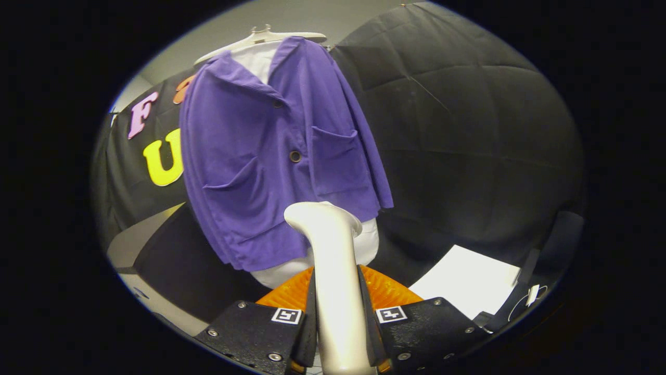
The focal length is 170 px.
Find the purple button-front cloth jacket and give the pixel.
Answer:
[270, 157]

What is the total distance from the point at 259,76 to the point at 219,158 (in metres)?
0.210

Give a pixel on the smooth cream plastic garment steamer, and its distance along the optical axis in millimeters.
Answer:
(333,271), 111 millimeters

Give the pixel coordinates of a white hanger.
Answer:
(260,37)

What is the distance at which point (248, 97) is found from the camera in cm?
23.7

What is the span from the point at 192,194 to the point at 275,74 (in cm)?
32.5

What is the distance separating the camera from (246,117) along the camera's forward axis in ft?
0.833

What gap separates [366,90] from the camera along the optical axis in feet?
2.439

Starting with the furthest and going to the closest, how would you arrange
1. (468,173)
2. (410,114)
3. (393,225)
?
(393,225)
(410,114)
(468,173)

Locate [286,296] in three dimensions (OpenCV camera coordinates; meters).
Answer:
(-0.032, 0.074, 0.087)

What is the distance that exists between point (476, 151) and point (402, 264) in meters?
0.747

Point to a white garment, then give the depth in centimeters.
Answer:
(364,245), 37.8 centimeters

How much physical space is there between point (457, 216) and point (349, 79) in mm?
1008

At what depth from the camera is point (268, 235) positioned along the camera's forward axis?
30.7 centimetres

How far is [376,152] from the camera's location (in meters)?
0.355

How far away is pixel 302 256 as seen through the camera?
313 millimetres

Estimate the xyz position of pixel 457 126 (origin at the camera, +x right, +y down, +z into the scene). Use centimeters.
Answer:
(40.4, -26.3, 42.5)

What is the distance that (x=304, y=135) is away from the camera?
28.8cm

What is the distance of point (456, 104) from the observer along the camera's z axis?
0.387 meters

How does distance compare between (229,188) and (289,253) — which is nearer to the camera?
(229,188)

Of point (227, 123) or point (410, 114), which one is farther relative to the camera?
point (410, 114)
